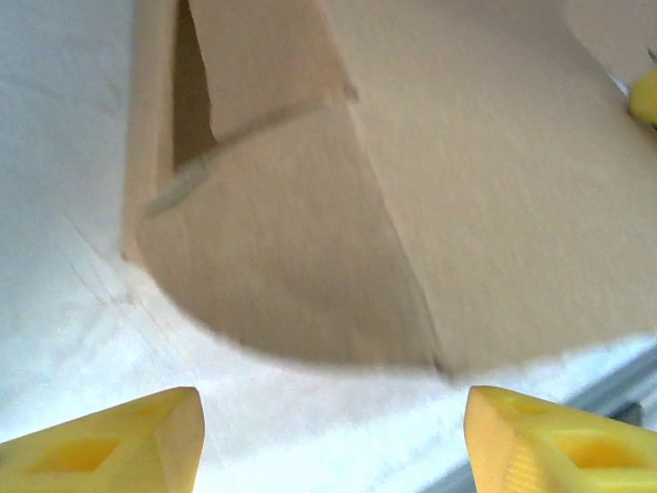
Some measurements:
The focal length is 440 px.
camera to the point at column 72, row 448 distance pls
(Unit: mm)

around 70mm

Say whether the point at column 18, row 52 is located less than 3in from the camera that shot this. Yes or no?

no

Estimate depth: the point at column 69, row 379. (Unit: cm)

around 15.0cm

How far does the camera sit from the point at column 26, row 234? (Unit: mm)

around 139mm

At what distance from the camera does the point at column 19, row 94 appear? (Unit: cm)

around 13.4cm

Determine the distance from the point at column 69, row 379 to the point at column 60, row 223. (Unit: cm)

around 5.4cm

